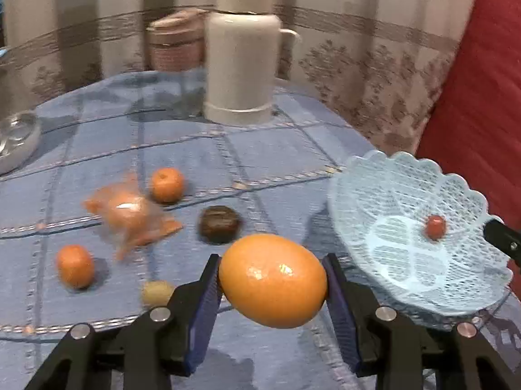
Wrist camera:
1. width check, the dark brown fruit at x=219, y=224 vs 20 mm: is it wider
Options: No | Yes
Yes
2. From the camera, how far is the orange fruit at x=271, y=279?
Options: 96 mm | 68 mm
96 mm
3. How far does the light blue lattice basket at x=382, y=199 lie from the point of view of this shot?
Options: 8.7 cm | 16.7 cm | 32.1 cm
32.1 cm
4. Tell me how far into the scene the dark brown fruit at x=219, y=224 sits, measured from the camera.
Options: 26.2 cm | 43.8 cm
26.2 cm
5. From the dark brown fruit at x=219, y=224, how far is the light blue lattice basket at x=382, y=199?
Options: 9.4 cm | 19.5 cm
19.5 cm
